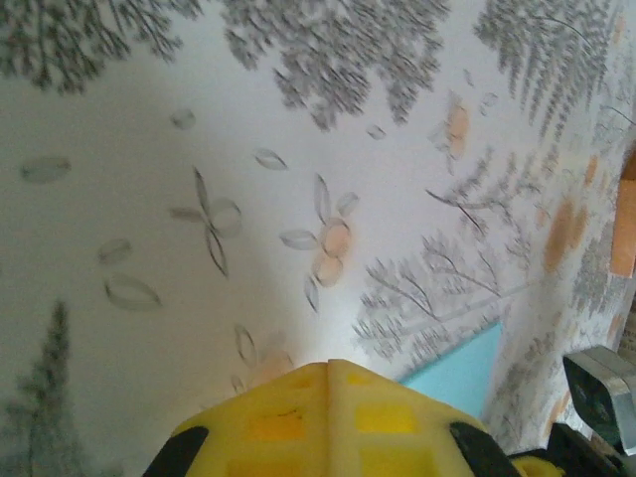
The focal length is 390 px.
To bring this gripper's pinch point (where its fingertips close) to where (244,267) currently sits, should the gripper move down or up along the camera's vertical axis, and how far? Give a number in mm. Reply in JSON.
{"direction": "up", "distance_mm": 28}

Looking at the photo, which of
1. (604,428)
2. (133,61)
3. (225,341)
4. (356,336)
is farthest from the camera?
(604,428)

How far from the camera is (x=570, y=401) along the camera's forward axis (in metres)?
0.410

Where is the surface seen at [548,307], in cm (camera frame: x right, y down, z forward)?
(15.1, 4.6, 25.6)

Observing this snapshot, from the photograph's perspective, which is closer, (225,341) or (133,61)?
(133,61)

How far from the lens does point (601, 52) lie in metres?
0.209

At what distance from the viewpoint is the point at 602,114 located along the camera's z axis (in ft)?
0.785

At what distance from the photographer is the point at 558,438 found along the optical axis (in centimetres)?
24.0

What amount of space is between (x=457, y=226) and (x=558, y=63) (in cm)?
9.9

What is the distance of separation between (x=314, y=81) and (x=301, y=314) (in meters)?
0.054

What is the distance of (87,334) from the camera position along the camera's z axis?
62mm

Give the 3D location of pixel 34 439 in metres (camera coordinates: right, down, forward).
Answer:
(-0.045, 0.032, 0.061)

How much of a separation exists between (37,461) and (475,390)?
0.186 meters

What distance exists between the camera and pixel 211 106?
0.223ft

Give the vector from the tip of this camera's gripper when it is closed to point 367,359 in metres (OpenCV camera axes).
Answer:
(0.012, 0.003, 0.026)

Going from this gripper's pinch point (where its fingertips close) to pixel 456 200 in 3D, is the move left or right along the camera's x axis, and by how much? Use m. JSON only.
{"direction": "right", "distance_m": 0.046}

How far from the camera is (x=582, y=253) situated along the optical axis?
0.944ft

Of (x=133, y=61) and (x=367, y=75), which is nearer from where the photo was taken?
(x=133, y=61)

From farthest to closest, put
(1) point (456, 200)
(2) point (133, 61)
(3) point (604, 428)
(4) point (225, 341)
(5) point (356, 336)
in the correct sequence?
(3) point (604, 428) > (1) point (456, 200) > (5) point (356, 336) > (4) point (225, 341) > (2) point (133, 61)

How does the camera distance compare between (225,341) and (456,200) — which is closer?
(225,341)

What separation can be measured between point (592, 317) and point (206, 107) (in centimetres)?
44.0

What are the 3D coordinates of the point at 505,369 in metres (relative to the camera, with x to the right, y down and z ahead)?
(0.106, 0.075, 0.221)

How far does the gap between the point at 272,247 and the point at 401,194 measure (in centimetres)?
4.7

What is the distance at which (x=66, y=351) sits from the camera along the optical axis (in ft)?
0.200

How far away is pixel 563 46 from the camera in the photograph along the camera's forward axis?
0.171 meters

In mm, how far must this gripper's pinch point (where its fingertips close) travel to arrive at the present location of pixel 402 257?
46
